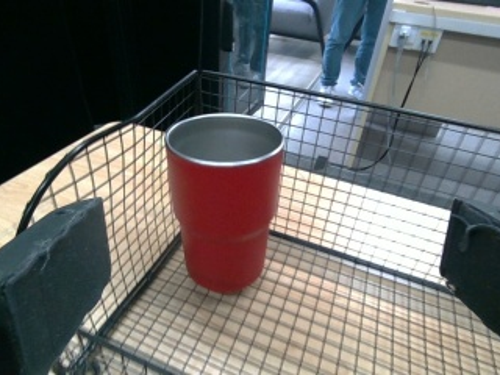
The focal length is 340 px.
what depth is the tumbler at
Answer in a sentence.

The tumbler is at a depth of 8.9 in.

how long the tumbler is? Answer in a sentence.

Along its longest axis, the tumbler measures 5.8 in.

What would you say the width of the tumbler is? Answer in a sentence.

The tumbler has a width of 2.9 in.

